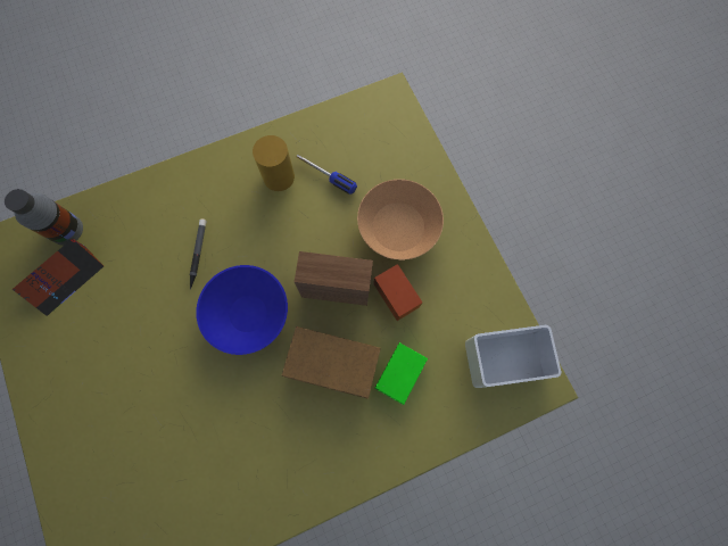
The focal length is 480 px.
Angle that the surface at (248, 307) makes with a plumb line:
90°
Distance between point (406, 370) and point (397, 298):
99 millimetres
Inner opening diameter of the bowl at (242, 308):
119 millimetres
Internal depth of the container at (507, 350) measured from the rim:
53 millimetres
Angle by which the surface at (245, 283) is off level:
40°
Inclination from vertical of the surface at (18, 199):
90°
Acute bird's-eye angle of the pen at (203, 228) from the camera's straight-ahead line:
1°
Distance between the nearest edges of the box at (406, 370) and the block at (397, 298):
34 millimetres
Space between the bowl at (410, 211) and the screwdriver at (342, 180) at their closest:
34 millimetres
